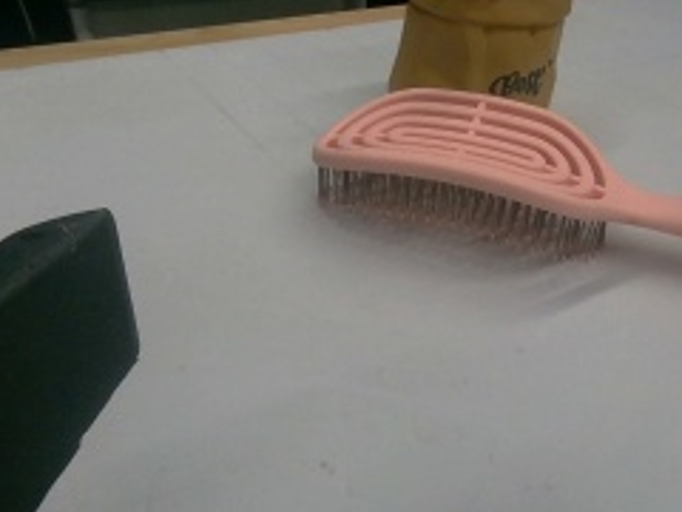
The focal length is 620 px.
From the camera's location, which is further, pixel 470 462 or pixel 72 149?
pixel 72 149

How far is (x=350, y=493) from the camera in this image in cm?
15.0

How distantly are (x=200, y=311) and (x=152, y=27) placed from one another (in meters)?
1.63

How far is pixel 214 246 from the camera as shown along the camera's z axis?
23.3 cm

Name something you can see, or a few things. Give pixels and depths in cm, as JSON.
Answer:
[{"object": "brush", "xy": [475, 163], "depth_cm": 21.6}]

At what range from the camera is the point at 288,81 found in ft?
1.21

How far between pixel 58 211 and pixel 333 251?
0.11 meters

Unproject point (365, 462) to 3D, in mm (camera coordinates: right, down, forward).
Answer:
(6, 53, 157)

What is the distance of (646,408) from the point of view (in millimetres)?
169

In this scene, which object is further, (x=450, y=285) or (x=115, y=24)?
(x=115, y=24)

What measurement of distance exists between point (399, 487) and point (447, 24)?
203 millimetres

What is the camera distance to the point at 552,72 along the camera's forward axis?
0.992 feet

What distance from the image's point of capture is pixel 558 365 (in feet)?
0.60

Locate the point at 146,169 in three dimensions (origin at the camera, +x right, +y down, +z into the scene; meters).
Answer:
(-0.084, -0.038, 0.279)

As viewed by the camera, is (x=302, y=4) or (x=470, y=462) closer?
(x=470, y=462)

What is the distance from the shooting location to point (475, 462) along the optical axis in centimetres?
15.6

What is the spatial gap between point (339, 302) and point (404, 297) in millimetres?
22

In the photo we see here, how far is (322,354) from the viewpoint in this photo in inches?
7.42
